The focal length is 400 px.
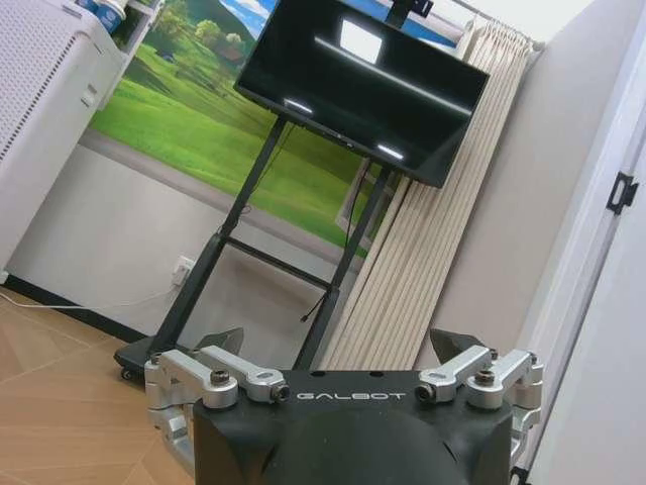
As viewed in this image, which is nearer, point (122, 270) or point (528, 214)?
point (528, 214)

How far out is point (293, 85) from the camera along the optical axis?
1623 millimetres

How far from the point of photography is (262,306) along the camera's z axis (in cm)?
178.2

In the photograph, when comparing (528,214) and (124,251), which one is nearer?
(528,214)

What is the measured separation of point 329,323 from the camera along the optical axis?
177.6cm

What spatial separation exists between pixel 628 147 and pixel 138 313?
1.905 m

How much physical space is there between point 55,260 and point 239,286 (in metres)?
0.800

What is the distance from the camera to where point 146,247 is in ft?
5.724

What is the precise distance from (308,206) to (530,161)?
0.953m

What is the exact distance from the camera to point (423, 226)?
1753 millimetres

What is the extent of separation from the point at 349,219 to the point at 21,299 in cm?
142.7

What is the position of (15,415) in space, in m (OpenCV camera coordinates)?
(-0.664, 0.373, 0.865)

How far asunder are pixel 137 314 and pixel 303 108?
113.0 centimetres

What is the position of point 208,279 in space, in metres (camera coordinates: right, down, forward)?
(-0.486, 0.148, 1.767)

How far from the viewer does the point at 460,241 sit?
183.8cm

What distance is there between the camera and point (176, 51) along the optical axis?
1827 mm

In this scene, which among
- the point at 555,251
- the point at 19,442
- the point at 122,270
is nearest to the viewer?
the point at 19,442

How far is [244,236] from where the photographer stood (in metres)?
1.789

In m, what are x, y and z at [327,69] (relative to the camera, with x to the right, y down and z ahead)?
(0.042, -0.738, 1.643)

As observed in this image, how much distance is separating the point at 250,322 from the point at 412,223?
841 millimetres

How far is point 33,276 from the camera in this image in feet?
5.529

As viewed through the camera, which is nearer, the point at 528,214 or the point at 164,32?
the point at 528,214

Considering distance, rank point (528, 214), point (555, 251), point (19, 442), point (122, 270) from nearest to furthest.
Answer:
point (19, 442)
point (555, 251)
point (528, 214)
point (122, 270)
